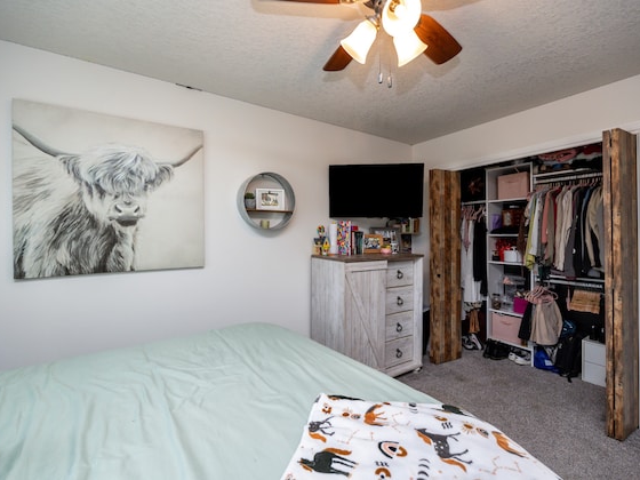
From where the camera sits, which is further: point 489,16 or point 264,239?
point 264,239

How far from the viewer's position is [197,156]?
7.74ft

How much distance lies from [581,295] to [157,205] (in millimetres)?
3847

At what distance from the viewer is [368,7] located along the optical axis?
132 cm

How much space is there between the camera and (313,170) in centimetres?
298

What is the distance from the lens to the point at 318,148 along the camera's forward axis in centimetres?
300

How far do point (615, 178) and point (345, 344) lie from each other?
2.19 metres

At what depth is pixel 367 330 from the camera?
2546 millimetres

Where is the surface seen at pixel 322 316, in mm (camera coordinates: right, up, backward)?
(34, -693, -2713)

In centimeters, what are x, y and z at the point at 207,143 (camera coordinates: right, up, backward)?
(-89, 77, -243)

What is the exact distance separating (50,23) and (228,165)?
1.21 m

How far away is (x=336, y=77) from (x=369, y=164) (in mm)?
1238

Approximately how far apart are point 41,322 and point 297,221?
1905 mm

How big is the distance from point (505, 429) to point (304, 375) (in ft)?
5.49

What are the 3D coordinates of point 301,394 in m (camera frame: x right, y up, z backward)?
(-0.07, -0.57, -1.09)

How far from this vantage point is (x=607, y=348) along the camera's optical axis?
1.87 meters

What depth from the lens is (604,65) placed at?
1890mm

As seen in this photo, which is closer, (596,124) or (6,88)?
(6,88)

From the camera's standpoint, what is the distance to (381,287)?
2.62 meters

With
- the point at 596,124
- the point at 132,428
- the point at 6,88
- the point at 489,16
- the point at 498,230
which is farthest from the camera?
the point at 498,230

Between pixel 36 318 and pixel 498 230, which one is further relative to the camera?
pixel 498 230

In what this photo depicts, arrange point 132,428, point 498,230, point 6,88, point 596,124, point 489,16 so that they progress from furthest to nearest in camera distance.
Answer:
point 498,230 → point 596,124 → point 6,88 → point 489,16 → point 132,428

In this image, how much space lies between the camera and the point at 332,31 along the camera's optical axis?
166 centimetres
